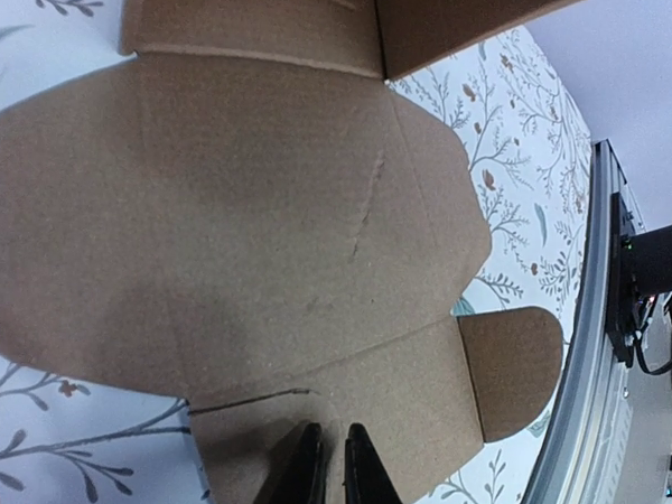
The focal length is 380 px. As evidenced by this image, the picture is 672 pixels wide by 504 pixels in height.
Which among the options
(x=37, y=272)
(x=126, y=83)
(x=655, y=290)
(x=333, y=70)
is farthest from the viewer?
(x=655, y=290)

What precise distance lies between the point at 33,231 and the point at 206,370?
5.5 centimetres

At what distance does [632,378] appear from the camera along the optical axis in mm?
277

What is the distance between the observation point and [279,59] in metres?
0.122

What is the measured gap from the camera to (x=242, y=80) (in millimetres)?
113

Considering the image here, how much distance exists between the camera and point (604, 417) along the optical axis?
22.2 cm

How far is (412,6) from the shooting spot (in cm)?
13.4

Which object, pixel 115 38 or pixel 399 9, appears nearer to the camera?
pixel 115 38

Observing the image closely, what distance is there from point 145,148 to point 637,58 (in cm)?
51.6

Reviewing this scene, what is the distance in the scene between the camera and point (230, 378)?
9.1 centimetres

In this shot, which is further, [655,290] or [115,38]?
[655,290]

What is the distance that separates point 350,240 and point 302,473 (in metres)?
0.073

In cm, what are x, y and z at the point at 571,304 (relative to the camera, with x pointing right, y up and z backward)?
(15.4, -3.5, -21.6)

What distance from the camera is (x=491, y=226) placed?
175mm

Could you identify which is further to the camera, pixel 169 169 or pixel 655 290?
pixel 655 290

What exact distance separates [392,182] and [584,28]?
400mm

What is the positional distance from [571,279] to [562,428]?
9.9 centimetres

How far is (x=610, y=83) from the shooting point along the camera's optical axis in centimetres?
36.2

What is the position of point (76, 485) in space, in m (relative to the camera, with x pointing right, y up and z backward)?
(-0.060, -0.054, -0.063)

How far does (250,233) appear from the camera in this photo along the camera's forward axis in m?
0.103

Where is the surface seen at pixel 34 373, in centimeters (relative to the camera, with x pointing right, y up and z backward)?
(-6.8, -2.8, -6.4)

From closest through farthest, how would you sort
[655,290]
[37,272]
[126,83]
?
[37,272]
[126,83]
[655,290]
